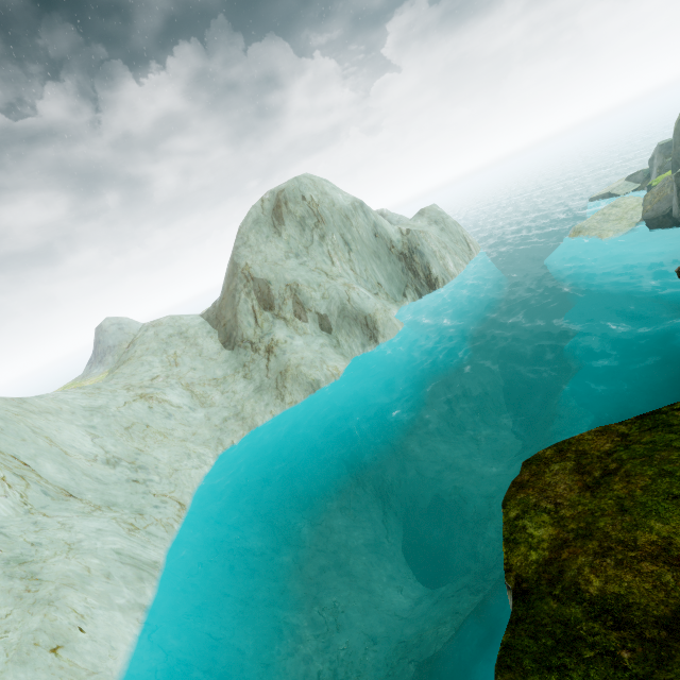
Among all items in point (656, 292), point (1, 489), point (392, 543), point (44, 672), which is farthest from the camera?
point (656, 292)

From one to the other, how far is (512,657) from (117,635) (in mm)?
12633

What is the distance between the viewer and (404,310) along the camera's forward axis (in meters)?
29.3

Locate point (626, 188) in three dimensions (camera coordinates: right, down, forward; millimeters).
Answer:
(27871, -14737, 33094)

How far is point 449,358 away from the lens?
83.1 ft

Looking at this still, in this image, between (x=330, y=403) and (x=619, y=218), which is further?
(x=619, y=218)

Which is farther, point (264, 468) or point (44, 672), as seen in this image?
point (264, 468)

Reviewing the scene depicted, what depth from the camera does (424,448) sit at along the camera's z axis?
20.3 meters

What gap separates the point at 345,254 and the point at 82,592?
24.8 metres

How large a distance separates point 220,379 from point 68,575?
1347 centimetres

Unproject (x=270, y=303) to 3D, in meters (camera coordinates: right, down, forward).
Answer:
(-5.14, -2.71, 25.12)

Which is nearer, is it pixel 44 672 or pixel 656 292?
pixel 44 672

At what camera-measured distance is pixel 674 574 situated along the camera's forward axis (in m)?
2.59

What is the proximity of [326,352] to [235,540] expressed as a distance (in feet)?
38.7

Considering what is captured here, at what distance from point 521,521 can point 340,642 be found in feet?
42.5

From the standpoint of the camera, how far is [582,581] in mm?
2957

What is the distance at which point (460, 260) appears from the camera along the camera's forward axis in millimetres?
32531

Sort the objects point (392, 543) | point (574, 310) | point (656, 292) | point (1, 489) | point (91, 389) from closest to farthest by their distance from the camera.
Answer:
point (1, 489), point (392, 543), point (91, 389), point (656, 292), point (574, 310)

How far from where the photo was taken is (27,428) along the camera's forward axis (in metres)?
13.9

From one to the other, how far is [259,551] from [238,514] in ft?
6.72

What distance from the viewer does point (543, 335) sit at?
100.0ft

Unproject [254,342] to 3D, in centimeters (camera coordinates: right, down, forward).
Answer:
(-605, 19, 2403)

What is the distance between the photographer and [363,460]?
64.8ft
